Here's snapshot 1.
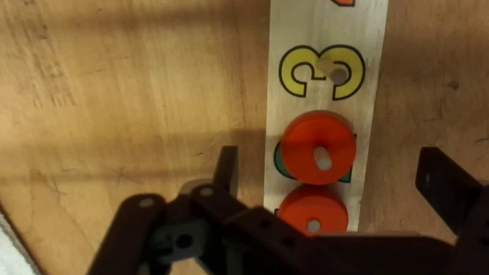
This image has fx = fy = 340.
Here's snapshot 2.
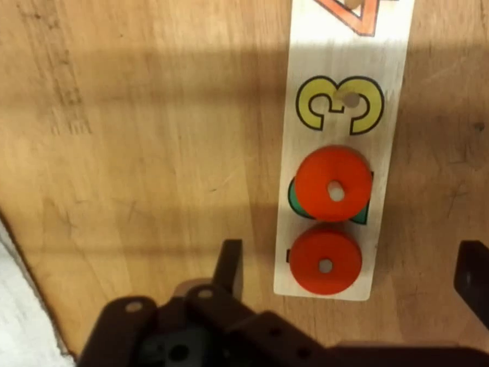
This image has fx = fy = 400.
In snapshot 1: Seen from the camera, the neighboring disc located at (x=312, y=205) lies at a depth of seventeen centimetres.
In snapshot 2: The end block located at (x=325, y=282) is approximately four centimetres in width.
